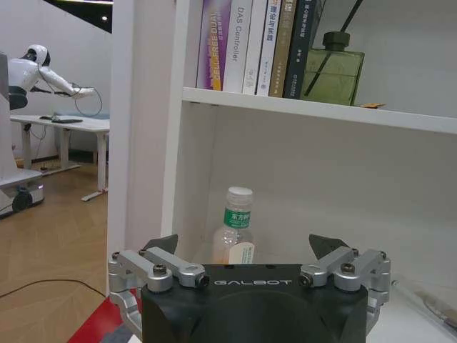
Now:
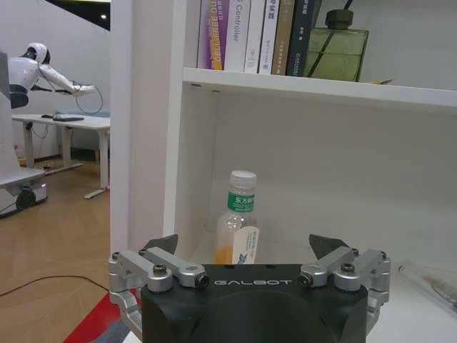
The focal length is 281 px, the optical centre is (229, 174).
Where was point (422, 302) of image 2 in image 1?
[413, 318]
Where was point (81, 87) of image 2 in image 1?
[80, 90]
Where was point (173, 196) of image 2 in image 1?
[171, 212]
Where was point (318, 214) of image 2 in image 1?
[314, 226]
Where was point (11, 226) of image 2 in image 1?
[6, 228]
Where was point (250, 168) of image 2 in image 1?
[246, 183]
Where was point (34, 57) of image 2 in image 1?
[34, 59]
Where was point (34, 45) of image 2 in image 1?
[35, 47]
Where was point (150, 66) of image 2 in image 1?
[150, 78]
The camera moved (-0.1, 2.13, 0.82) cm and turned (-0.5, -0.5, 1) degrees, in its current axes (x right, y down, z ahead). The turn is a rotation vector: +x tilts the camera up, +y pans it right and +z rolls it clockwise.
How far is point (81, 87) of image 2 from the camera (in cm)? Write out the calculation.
In image 1: (80, 90)
Lens distortion: small
Without the rotation = (80, 90) rotated by (0.5, 0.5, -1) degrees = (81, 90)
Shift in y = 90 - 87 = 3 px, too small to triangulate
Depth by eye ≈ 255.8 cm
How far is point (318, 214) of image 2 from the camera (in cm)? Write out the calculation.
In image 1: (314, 226)
Lens distortion: small
Without the rotation = (314, 226) rotated by (0.5, 0.5, -1) degrees = (317, 222)
Shift in y = 222 - 214 = 8 px, too small to triangulate
Depth by eye ≈ 63.4 cm
